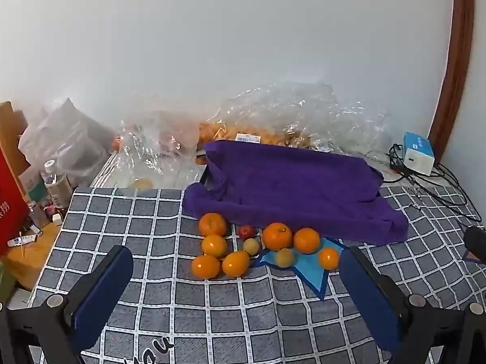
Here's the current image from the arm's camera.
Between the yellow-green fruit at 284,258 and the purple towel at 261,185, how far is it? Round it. 17 centimeters.
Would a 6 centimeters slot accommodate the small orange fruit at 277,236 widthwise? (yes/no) Yes.
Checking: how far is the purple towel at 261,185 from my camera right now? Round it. 46 centimeters.
